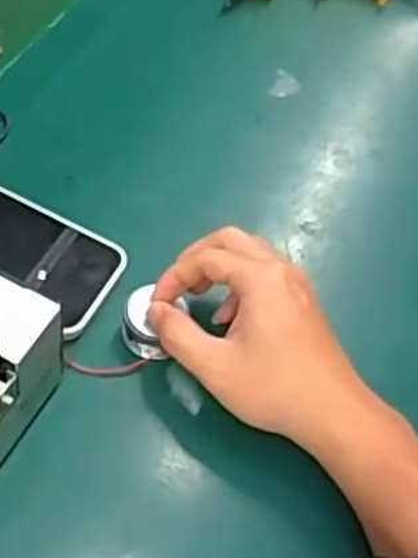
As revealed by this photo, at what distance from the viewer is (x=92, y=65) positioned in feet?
1.977

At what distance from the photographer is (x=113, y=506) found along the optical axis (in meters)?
0.406

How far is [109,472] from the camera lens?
414mm

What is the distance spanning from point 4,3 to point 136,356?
1.283ft

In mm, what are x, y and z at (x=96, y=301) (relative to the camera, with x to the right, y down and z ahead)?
(-71, 14, 464)

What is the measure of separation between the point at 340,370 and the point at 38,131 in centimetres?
28.9

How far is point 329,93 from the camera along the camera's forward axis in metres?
0.623

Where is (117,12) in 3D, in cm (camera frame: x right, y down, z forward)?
(-8.0, -23.5, 64.4)

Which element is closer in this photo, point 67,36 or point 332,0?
point 67,36

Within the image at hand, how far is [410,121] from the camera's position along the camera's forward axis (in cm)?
61.2

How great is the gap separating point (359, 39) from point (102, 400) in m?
0.428

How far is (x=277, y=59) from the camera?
2.118 ft

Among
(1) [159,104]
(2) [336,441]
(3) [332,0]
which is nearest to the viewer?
(2) [336,441]

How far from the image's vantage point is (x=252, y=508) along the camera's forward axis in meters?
0.413

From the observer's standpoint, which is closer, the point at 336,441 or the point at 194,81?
the point at 336,441

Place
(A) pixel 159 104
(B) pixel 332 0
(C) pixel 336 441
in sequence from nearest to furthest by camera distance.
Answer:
(C) pixel 336 441 < (A) pixel 159 104 < (B) pixel 332 0

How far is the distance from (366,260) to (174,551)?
0.794 ft

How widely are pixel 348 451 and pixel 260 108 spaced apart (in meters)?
0.310

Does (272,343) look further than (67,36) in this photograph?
No

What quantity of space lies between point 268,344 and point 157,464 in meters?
0.093

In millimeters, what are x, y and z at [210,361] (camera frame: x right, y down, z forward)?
(0, 42, 402)

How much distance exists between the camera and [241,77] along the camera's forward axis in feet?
2.044

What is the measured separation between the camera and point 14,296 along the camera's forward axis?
0.372 meters
